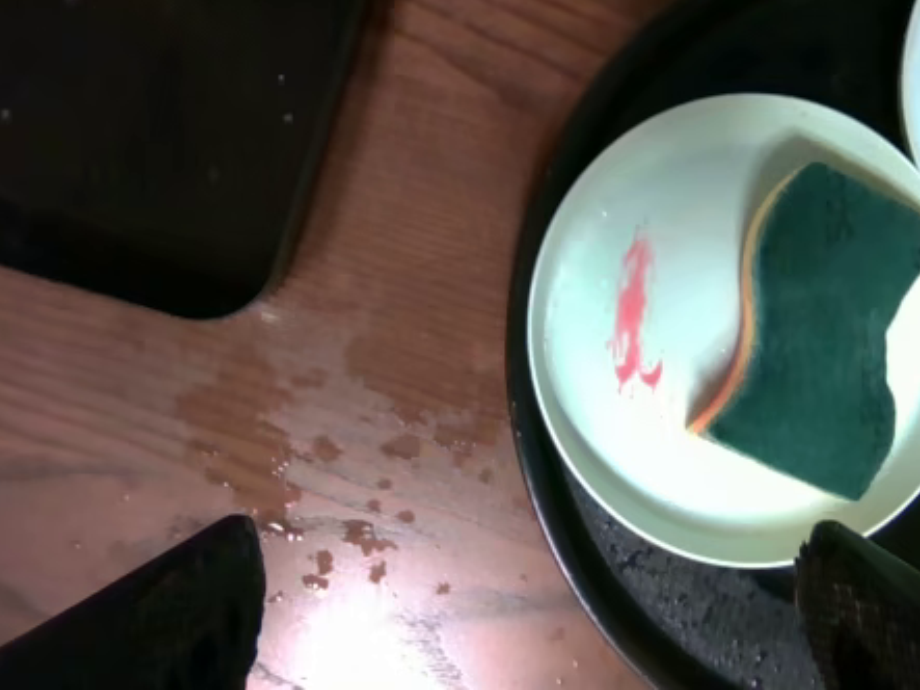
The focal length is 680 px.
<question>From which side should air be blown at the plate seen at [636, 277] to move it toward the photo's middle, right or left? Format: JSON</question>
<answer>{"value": "right"}</answer>
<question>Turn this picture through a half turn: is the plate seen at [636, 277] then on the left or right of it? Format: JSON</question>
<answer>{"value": "left"}</answer>
